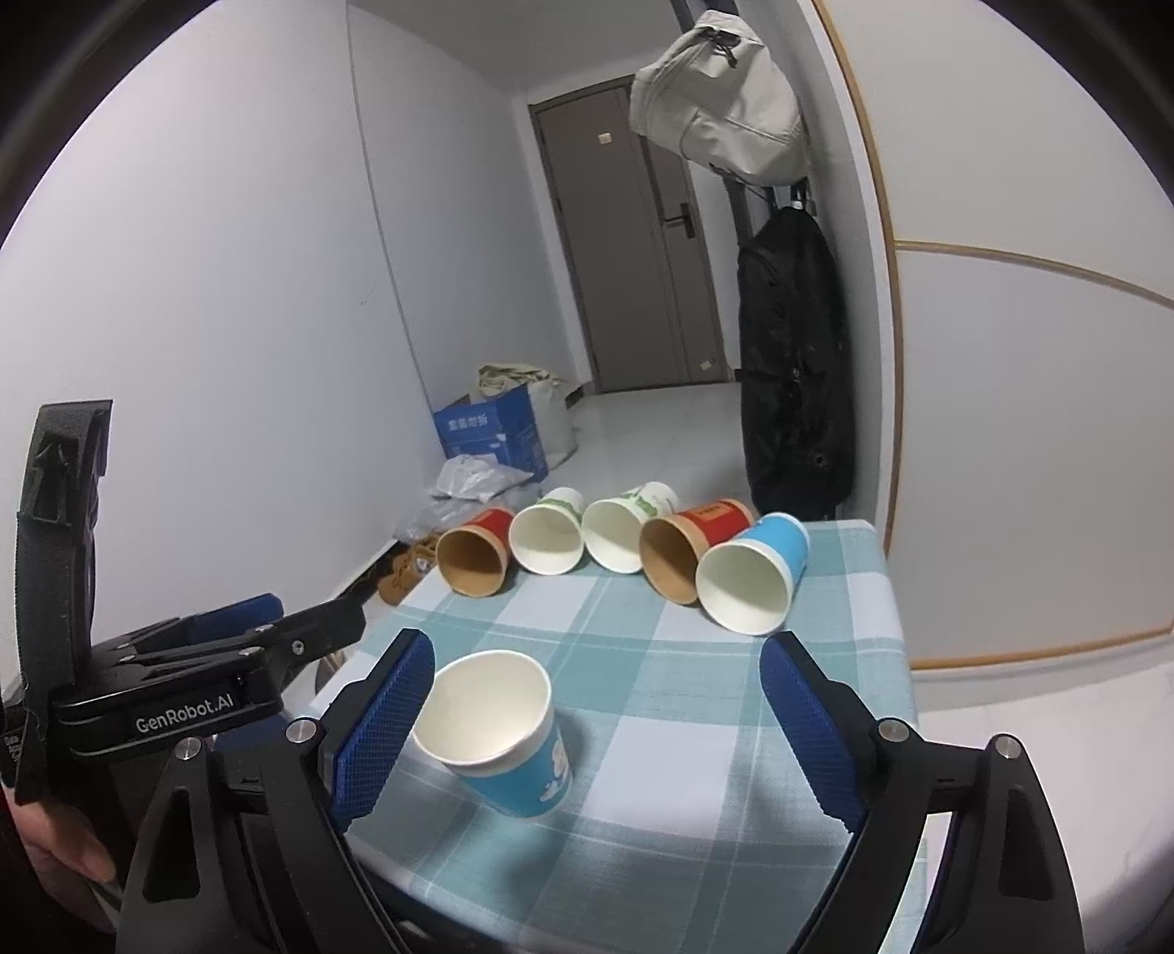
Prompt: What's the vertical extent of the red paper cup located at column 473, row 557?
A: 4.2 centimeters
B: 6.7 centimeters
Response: B

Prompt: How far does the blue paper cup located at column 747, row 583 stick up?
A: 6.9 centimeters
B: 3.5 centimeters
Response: A

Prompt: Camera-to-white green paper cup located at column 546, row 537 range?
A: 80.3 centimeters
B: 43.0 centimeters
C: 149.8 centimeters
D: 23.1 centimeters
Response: B

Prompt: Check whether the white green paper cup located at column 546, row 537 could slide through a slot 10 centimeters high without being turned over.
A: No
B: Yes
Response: B

